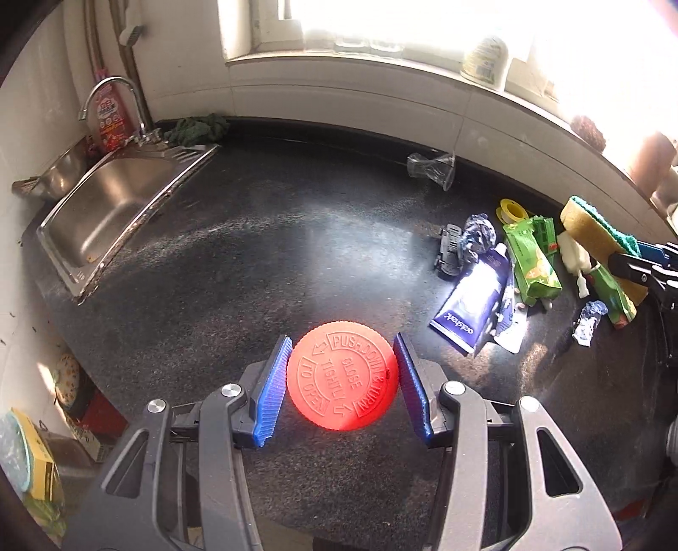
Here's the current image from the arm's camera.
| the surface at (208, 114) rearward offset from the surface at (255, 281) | 0.193 m |
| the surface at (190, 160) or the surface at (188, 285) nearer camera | the surface at (188, 285) |
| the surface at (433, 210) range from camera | 0.354 m |
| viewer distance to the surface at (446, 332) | 0.245 m |
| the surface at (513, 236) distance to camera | 0.297 m |
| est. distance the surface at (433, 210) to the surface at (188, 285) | 0.342 m |
